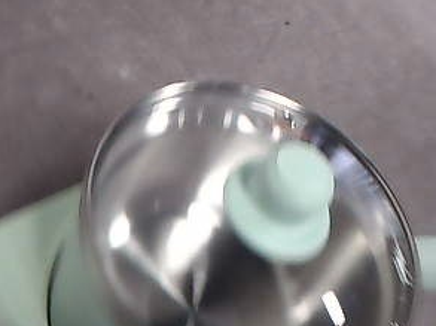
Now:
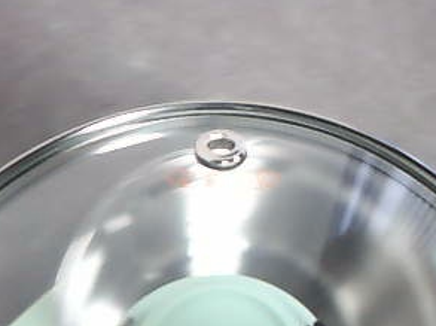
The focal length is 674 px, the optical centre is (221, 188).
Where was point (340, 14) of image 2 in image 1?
[294, 89]
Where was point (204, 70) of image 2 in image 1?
hidden
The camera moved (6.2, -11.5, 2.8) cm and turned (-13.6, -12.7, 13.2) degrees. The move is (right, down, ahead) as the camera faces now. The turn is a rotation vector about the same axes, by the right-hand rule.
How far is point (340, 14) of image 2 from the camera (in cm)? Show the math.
Match in image 1: (294, 89)
Lens distortion: small
With the camera's turn undone = (294, 89) rotated by (13.6, 12.7, -13.2) degrees = (414, -127)
Shift in y = -127 - 14 = -141 px
Pixels from centre = -127 - 188 = -315 px
Depth = (focal length * move down - pixels from centre * move ahead) / shift = (674 * (-11.5) - (-315) * 2.8) / (-141) = (-7751 - (-882)) / (-141) = -6869 / (-141) = 48.7 cm
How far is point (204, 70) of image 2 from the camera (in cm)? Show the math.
Match in image 1: hidden, so can't triangulate
Depth: about 46.4 cm
